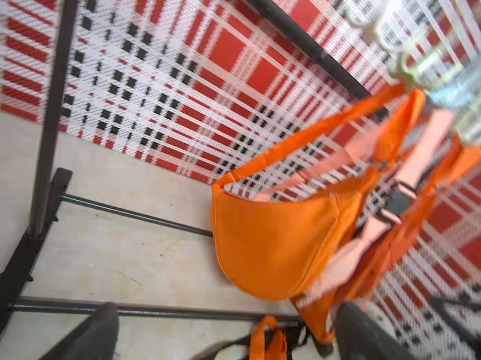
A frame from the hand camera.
[INFO] the orange bag located at (x=276, y=241) side relative to gripper (left/right): right
[INFO] the orange bag located at (x=276, y=241) approach depth from the jaw tips (centimeters): 26.9
